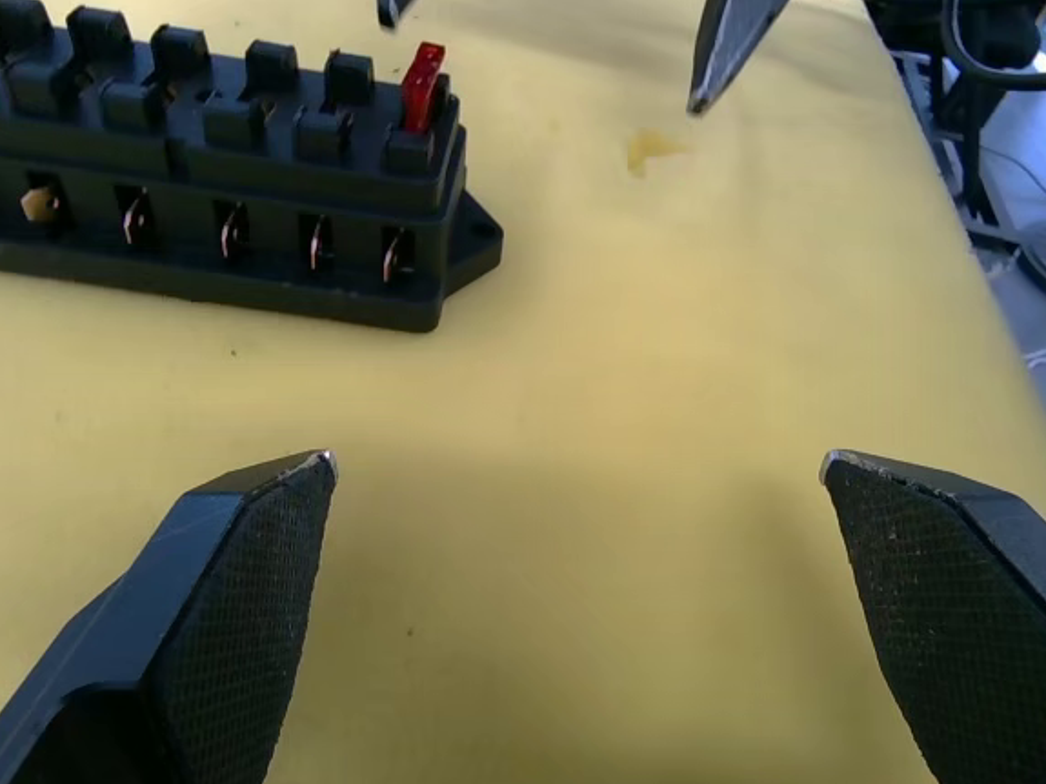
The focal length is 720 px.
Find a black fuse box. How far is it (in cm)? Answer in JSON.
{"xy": [104, 159], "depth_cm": 12.4}
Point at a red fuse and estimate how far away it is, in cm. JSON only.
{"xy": [428, 62], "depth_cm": 12.8}
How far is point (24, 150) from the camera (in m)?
0.123
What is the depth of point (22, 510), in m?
0.105
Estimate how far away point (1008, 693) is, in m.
0.065
